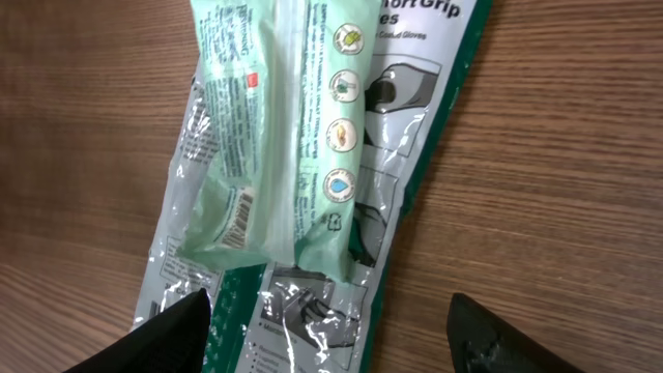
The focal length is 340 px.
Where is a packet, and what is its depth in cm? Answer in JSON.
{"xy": [286, 48], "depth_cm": 12.8}
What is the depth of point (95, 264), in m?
0.227
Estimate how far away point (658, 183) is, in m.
0.117
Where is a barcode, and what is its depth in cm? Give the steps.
Position in the image: (233, 238)
Edges: (230, 247), (252, 195)
Apparent size = sqrt((252 - 230)^2 + (247 - 195)^2) = 56 px
Real size ≈ 2.4 cm
Distance from the camera = focal length * real size / apparent size = 340 * 2.4 / 56 = 14.6 cm
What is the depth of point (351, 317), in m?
0.142
